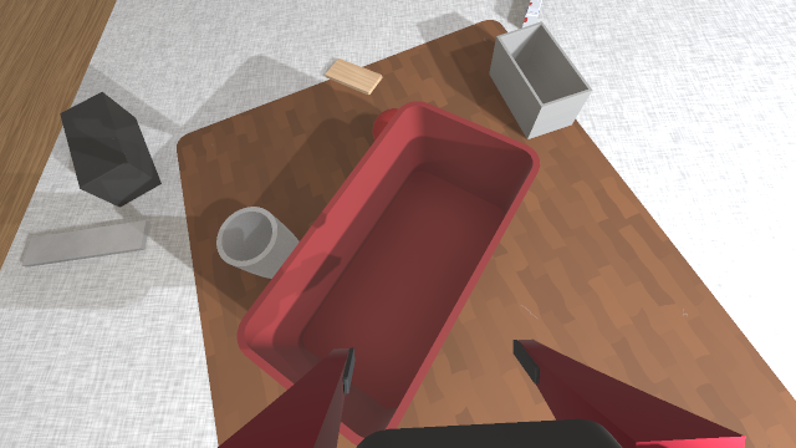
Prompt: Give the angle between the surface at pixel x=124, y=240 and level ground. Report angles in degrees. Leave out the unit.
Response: 0

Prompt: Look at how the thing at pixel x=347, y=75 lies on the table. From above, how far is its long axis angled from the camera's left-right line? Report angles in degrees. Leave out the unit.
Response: 31

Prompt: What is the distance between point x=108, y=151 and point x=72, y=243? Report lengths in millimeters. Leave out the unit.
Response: 102

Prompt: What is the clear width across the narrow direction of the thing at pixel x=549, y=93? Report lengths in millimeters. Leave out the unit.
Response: 42

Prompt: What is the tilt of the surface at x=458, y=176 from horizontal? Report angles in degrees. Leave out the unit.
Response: 90

